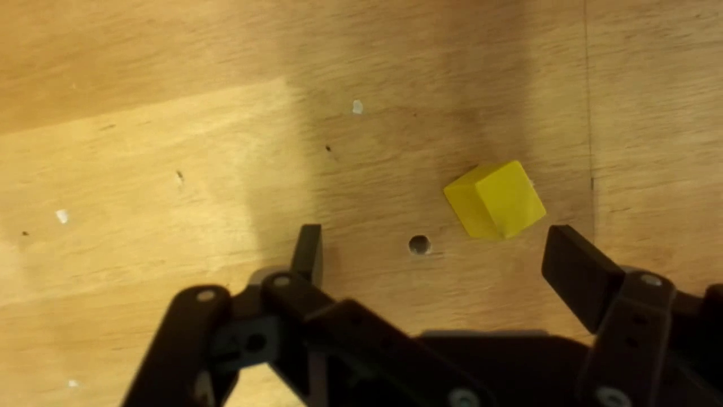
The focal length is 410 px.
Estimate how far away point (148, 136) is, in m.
0.18
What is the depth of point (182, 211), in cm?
18.6
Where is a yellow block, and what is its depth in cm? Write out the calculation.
Location: (502, 200)
Opposite edges: (460, 222), (530, 180)
Size in pixels = sqrt((530 - 460)^2 + (222 - 180)^2) = 82 px
Physical size ≈ 3.5 cm
Distance = focal length * physical size / size in pixels = 410 * 3.5 / 82 = 17.5 cm
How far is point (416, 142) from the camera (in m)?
0.18
